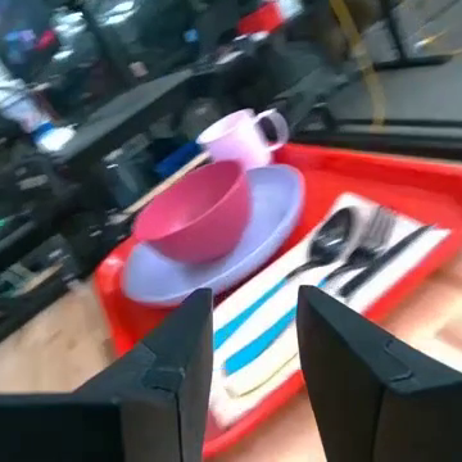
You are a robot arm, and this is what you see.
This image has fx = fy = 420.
> Do we move right or left to line up with the spoon at (331, 236)?
(1) left
(2) right
(2)
> Do we move right or left to line up with the knife at (357, 281)?
(1) right
(2) left
(1)
> The knife at (357, 281): still ahead of the fingertips after they advance 42 cm in the direction they face?
(1) Yes
(2) No
(2)
> With 60 cm more along my pointing direction, would I still be short of the spoon at (331, 236)?
(1) No
(2) Yes
(1)
